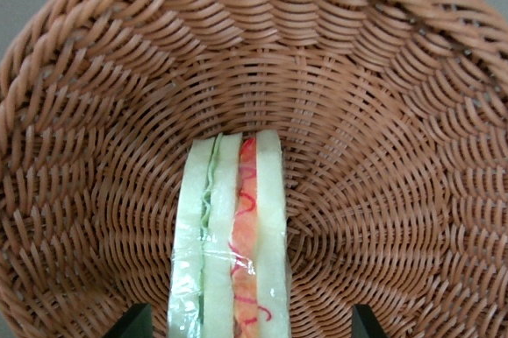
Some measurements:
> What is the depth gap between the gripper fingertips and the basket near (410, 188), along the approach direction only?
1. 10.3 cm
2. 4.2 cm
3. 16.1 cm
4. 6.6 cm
2. 4.2 cm
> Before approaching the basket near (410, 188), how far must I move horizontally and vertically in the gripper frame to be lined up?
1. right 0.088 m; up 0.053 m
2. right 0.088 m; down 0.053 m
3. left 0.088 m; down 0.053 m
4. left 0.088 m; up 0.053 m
1. right 0.088 m; up 0.053 m
